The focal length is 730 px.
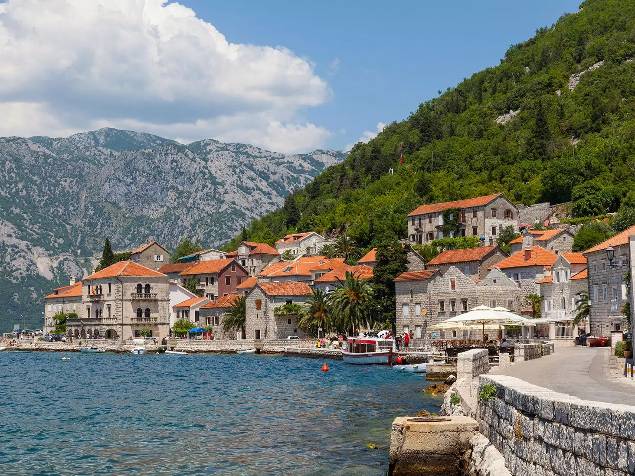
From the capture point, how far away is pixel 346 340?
232 ft

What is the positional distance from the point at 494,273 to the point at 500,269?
5359 mm

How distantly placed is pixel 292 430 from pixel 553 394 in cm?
1709

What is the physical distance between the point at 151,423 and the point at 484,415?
18062 millimetres

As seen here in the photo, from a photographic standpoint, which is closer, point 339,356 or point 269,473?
point 269,473

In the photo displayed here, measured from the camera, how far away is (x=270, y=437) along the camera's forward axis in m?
26.3

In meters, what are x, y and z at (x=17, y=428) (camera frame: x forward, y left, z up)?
(30.24, 12.50, -7.94)

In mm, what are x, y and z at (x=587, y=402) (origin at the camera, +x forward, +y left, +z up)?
(10300, -3799, -2321)

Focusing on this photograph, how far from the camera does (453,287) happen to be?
230 feet

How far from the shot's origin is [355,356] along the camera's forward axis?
62.5 m

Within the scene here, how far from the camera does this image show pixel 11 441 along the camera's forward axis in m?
27.0

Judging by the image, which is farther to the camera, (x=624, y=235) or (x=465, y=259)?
(x=465, y=259)

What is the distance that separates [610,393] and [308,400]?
20452mm

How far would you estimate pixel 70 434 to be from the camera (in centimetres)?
2823

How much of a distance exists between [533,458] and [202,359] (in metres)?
67.4

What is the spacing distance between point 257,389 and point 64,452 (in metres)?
20.3

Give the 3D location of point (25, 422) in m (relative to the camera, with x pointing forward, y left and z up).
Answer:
(32.04, 12.89, -8.14)

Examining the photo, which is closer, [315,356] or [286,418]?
[286,418]

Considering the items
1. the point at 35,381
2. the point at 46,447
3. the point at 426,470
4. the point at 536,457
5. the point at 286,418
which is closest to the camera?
the point at 536,457

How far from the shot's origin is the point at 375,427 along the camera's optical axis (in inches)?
1090

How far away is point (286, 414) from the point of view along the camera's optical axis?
3245cm

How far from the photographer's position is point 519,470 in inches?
512

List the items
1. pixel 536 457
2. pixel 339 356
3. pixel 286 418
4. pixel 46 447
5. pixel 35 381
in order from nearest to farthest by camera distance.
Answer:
1. pixel 536 457
2. pixel 46 447
3. pixel 286 418
4. pixel 35 381
5. pixel 339 356
